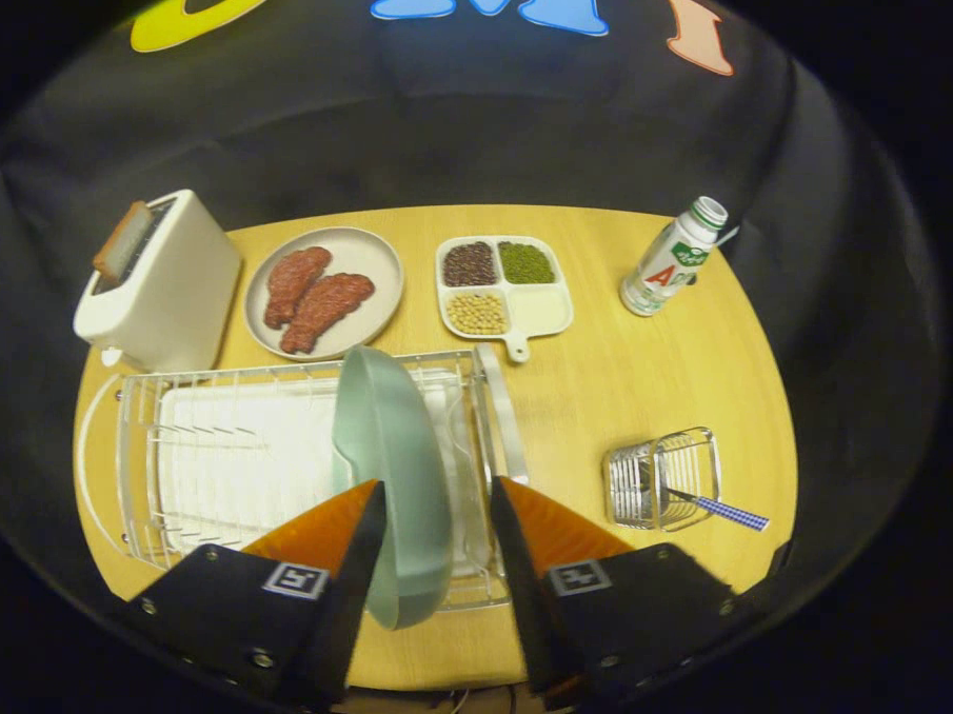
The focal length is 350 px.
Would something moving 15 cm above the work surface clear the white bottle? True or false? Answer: False
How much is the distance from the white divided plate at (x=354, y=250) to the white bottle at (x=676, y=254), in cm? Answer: The distance separating the white divided plate at (x=354, y=250) and the white bottle at (x=676, y=254) is roughly 40 cm.
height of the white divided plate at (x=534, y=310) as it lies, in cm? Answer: The white divided plate at (x=534, y=310) stands 2 cm high.
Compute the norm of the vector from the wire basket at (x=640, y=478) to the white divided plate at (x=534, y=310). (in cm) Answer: Going straight from the wire basket at (x=640, y=478) to the white divided plate at (x=534, y=310) covers 24 cm.
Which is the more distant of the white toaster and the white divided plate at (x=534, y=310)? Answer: Depth comparison of the white toaster and the white divided plate at (x=534, y=310): the farther is the white divided plate.
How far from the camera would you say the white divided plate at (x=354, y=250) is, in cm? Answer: The white divided plate at (x=354, y=250) lies at roughly 44 cm from the camera.
